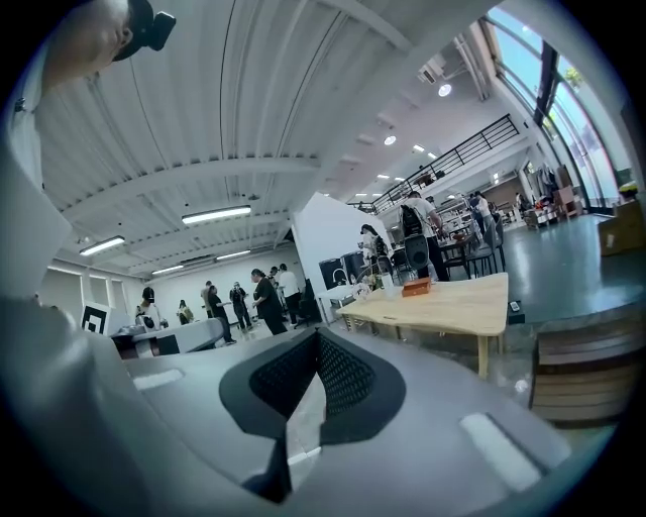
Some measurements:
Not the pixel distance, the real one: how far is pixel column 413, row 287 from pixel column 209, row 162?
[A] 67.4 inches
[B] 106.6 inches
B
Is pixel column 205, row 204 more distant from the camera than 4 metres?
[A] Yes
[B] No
B
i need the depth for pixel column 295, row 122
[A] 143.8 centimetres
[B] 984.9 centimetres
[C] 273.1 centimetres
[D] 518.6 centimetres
A
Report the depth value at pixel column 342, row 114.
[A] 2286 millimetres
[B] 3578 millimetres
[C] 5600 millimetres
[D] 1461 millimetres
D
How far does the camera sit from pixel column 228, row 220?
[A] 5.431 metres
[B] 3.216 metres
B
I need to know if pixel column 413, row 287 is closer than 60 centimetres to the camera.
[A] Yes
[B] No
B
